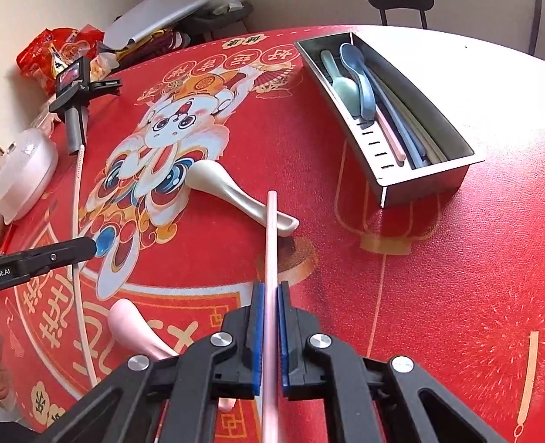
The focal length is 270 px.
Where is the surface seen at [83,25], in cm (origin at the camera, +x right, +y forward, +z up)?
(-73.6, 63.1, 76.8)

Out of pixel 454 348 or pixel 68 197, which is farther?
pixel 68 197

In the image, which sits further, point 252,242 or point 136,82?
point 136,82

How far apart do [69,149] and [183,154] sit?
276 millimetres

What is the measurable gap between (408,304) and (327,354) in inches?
4.62

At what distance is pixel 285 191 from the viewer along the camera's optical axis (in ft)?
0.78

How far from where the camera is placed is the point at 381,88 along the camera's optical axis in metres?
0.27

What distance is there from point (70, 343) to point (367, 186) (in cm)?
33.9

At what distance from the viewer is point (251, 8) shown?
885 millimetres

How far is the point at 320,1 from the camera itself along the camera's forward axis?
2.870 ft

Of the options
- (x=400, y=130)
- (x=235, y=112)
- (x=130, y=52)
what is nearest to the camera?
(x=400, y=130)

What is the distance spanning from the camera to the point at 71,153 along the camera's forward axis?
14.84 inches

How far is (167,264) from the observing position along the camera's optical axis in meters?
0.23

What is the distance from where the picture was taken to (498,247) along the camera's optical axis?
15.7 cm

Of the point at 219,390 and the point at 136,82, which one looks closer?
the point at 219,390

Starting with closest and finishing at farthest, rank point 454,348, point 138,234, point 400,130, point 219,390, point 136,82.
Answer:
point 219,390 → point 454,348 → point 400,130 → point 138,234 → point 136,82

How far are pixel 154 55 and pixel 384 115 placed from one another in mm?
845

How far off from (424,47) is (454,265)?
0.38m

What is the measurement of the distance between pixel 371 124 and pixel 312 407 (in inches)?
10.23

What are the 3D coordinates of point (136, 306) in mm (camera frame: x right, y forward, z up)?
(-122, 212, -77)

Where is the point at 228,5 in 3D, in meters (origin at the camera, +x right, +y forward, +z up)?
(-0.170, 0.799, 0.857)

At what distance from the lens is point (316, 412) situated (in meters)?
0.14

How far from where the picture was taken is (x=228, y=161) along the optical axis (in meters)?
0.28
